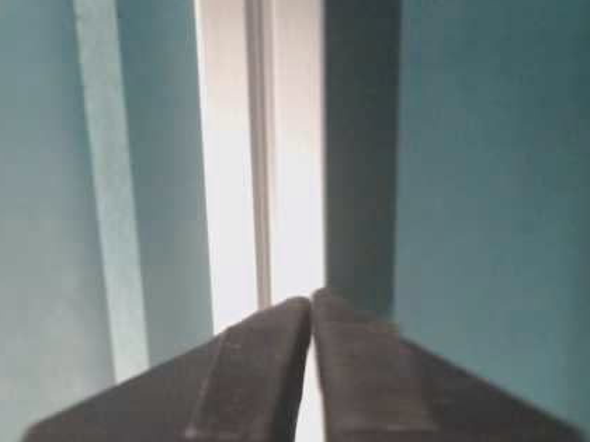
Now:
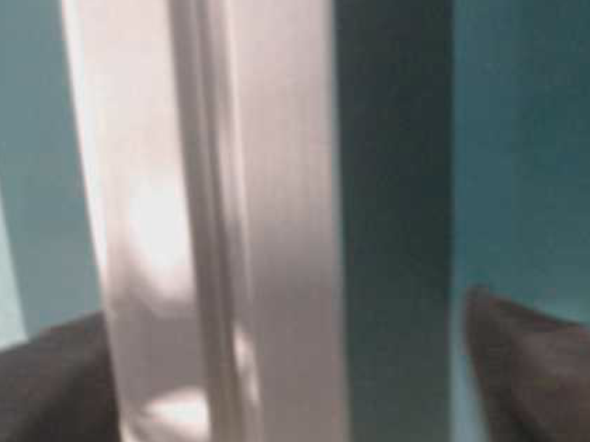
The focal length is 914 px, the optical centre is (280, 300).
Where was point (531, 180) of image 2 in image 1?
[448, 94]
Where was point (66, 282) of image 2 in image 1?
[159, 143]
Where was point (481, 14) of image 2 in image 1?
out of view
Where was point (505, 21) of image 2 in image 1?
out of view
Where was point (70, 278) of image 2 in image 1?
[162, 140]
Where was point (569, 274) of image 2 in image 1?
[469, 155]
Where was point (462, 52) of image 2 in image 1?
[409, 13]
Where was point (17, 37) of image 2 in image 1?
out of view
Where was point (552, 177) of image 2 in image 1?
[461, 93]
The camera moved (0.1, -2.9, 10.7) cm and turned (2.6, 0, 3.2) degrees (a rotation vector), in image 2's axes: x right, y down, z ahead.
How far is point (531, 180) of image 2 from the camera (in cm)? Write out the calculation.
In image 1: (448, 94)
Lens distortion: small
Without the rotation = (448, 94) rotated by (-2.6, 0, -3.2) degrees = (436, 128)
Shift in x = 436 - 531 = -95 px
Pixels from centre = 436 - 280 = 156 px
Depth = (focal length * move right - pixels from centre * move ahead) / shift = (914 * 0.1 - 156 * 10.7) / (-95) = (91.4 - 1669.2) / (-95) = -1577.8 / (-95) = 16.6 cm
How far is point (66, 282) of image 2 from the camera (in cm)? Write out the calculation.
In image 1: (159, 143)
Lens distortion: small
Without the rotation = (159, 143) rotated by (-2.6, 0, -3.2) degrees = (152, 192)
Shift in y = 192 - 282 = -90 px
Pixels from centre = 192 - 300 = -108 px
Depth = (focal length * move down - pixels from centre * move ahead) / shift = (914 * (-2.9) - (-108) * 10.7) / (-90) = (-2650.6 - (-1155.6)) / (-90) = -1495 / (-90) = 16.6 cm
